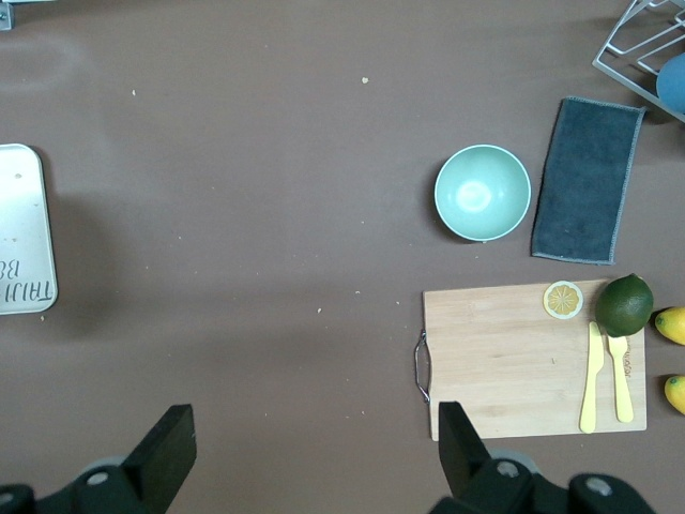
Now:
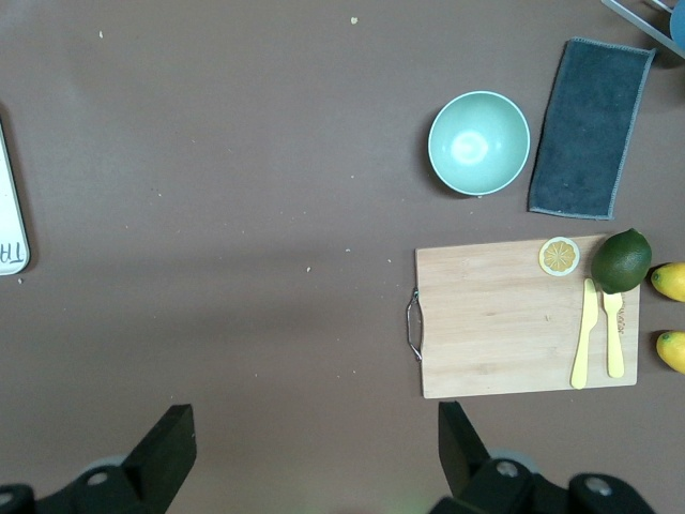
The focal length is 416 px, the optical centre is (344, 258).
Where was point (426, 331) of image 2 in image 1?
[434, 372]
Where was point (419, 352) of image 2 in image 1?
[427, 394]
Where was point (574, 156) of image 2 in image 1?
[573, 204]
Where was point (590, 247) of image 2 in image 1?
[593, 291]
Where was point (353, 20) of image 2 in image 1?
[364, 80]
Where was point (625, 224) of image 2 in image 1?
[626, 269]
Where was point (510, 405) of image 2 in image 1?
[519, 449]
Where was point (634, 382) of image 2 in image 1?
[644, 427]
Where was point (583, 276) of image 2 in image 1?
[588, 320]
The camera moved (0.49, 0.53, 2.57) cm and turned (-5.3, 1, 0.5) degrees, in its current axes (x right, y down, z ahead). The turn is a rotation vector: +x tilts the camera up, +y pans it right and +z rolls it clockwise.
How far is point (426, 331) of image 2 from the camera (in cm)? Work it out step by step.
Match in image 1: (434, 372)
Lens distortion: small
Without the rotation = (434, 372) rotated by (5.3, -1, -0.5) degrees = (425, 330)
Disparity in x = 425 - 426 = -1 px, too small to triangulate
Estimated depth ~ 62.6 cm
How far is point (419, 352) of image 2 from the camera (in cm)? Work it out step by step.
Match in image 1: (427, 394)
Lens distortion: small
Without the rotation = (427, 394) rotated by (5.3, -1, -0.5) degrees = (418, 352)
Disparity in x = 418 - 419 = -1 px, too small to triangulate
Estimated depth ~ 63.8 cm
